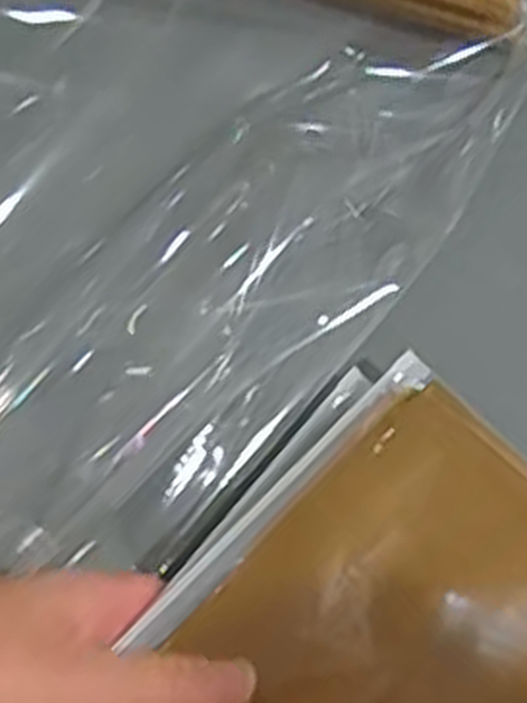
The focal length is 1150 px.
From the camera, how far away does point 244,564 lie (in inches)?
15.12

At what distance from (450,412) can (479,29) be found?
18.3 centimetres

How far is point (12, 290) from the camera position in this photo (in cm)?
42.7

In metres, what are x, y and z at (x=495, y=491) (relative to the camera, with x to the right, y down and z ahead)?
(0.081, 0.049, 0.417)

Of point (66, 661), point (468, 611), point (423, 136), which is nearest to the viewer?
point (66, 661)

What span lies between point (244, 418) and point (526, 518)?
10.5 cm

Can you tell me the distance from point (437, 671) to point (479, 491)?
0.07m

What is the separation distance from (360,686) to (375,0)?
0.955 feet

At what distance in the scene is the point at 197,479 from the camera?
40.5 centimetres

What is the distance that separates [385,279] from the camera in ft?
1.46

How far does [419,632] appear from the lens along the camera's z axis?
0.39 meters

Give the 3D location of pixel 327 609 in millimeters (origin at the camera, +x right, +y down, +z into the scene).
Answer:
(20, 84, 381)

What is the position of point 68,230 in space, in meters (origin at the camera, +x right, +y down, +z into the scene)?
(-0.075, -0.046, 0.438)

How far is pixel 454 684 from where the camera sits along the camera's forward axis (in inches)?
15.11

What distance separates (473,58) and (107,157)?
16.7cm

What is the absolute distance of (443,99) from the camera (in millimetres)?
496

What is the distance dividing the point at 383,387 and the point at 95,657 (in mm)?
152

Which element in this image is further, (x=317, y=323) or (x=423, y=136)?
(x=423, y=136)

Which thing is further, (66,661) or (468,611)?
(468,611)

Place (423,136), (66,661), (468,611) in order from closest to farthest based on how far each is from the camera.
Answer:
(66,661)
(468,611)
(423,136)

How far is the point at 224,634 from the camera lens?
37.2cm

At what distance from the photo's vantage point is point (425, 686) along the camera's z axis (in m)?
0.38

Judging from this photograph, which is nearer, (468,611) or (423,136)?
(468,611)
